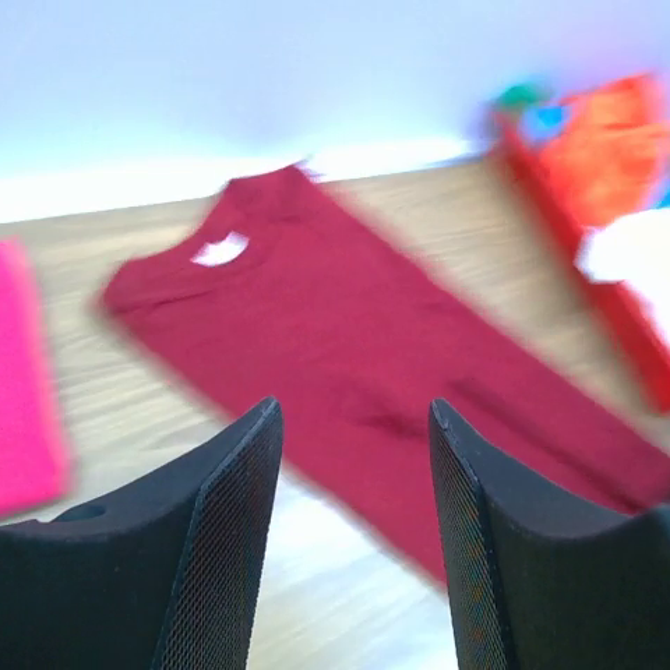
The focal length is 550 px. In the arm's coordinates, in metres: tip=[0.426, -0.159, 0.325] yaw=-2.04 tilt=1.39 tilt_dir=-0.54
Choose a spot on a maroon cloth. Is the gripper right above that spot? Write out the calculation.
Maroon cloth: at (320, 320)
Where the gripper would land: (219, 557)
Gap right in the image ≈ 0.065 m
Gap up in the image ≈ 0.215 m
Image right, in the arm's axes = (cos(yaw), sin(yaw)) = (cos(-2.04), sin(-2.04)) = (-0.452, -0.892)
Image up, in the arm's axes = (-sin(yaw), cos(yaw)) = (0.892, -0.452)
Move = gap right × image right + gap up × image up = 0.065 × (-0.452, -0.892) + 0.215 × (0.892, -0.452) = (0.162, -0.155) m
Goal = tip + move = (0.426, -0.159) + (0.162, -0.155) = (0.588, -0.314) m
Length of the move = √(0.162² + (-0.155)²) = 0.224 m
Lined up (within 0.02 m)? 0.224 ≥ 0.02, so no
